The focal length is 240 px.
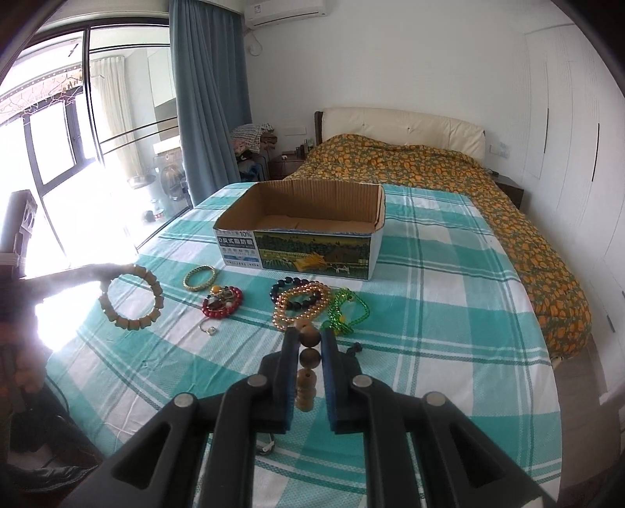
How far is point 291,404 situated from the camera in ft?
0.243

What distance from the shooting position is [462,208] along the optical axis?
22.44 inches

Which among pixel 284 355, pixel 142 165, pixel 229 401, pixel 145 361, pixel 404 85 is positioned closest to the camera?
pixel 229 401

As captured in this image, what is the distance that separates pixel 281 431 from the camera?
0.066 metres

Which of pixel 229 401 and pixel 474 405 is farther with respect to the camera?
pixel 474 405

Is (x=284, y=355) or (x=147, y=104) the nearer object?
(x=284, y=355)

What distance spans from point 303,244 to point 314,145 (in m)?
2.414

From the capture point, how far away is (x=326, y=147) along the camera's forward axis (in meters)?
2.012

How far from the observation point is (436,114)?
1.748 meters

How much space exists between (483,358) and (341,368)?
0.276 meters

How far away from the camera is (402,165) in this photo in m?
1.758

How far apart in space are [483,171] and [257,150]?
2234 millimetres

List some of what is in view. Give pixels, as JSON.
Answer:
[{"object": "small ring", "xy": [209, 330]}, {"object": "round-bead bracelet", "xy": [308, 363]}]

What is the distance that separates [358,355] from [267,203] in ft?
1.377

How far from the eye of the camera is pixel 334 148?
1.950 metres

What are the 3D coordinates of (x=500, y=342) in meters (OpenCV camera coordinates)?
(0.273, 0.103, 0.247)

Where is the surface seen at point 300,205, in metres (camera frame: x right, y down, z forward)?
(-0.018, -0.150, 0.542)

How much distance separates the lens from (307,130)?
90.22 inches
